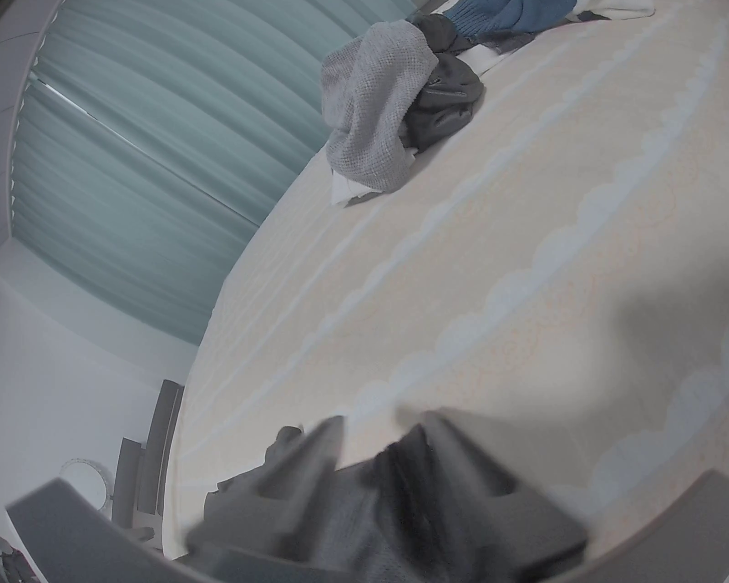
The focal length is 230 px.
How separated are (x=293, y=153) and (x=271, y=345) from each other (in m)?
1.313

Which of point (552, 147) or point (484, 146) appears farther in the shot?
point (484, 146)

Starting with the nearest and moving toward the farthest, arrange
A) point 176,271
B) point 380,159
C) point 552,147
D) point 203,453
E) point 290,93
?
point 552,147
point 380,159
point 203,453
point 290,93
point 176,271

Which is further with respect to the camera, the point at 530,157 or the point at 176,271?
the point at 176,271

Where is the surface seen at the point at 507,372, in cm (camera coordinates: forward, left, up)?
(7.6, -5.3, -3.0)

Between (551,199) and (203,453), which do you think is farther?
(203,453)

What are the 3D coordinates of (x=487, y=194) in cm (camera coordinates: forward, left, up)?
(12.2, -7.1, 5.7)

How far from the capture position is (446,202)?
0.480 ft

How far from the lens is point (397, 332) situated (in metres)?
0.127

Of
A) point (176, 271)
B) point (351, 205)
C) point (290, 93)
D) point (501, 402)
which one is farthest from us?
point (176, 271)

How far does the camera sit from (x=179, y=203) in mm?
1255

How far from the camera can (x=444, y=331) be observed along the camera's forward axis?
105 mm

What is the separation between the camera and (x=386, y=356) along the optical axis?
0.125 meters

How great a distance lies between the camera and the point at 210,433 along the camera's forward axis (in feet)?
1.039

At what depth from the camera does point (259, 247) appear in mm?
751

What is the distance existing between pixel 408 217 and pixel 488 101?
0.147 metres

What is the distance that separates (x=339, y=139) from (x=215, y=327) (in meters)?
0.763

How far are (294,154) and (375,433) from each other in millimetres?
1460

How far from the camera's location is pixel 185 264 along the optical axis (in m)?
1.555

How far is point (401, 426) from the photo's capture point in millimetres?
98

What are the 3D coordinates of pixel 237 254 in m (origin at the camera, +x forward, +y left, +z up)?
(1.580, 0.916, 0.265)

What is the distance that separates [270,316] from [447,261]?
0.833ft

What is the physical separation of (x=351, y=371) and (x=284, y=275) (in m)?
0.241
